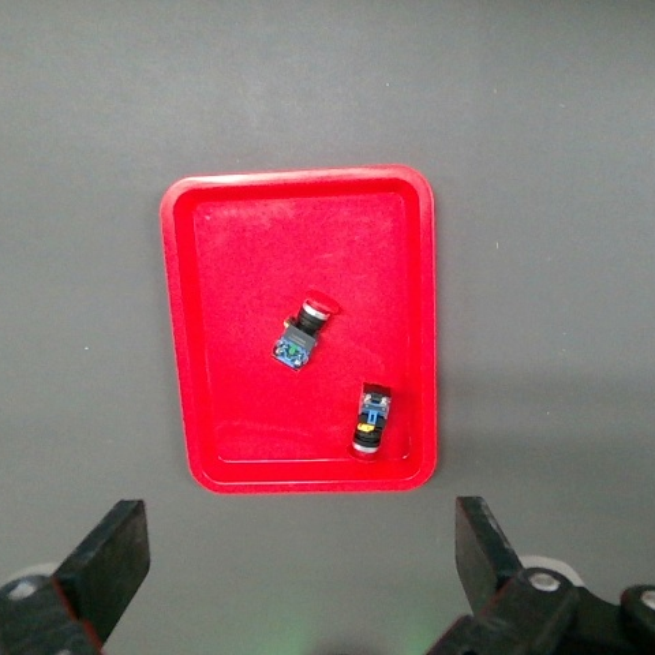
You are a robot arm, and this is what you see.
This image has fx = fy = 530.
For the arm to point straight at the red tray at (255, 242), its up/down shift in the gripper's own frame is 12.2 centimetres up.
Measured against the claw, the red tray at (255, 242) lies left.
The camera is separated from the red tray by 54.6 centimetres.
